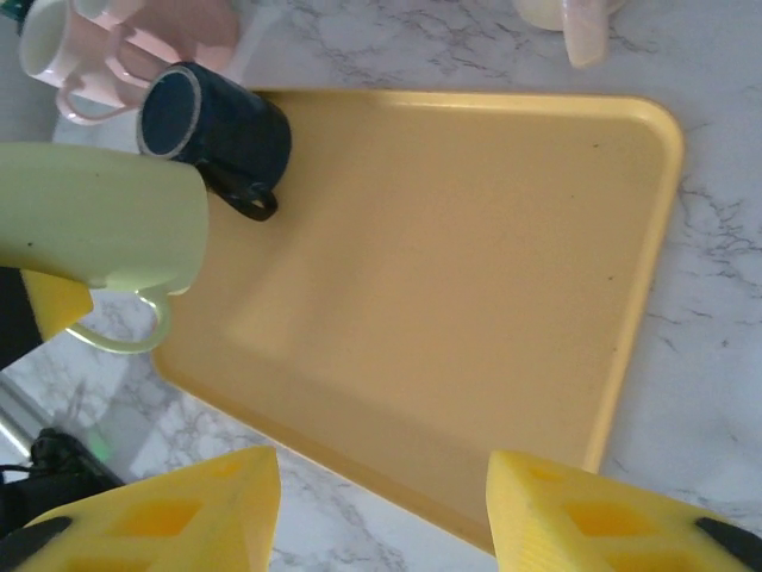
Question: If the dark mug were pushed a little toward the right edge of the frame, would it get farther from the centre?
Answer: No.

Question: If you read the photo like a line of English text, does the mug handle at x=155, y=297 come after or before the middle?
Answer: Before.

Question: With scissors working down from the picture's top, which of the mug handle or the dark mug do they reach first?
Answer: The dark mug.

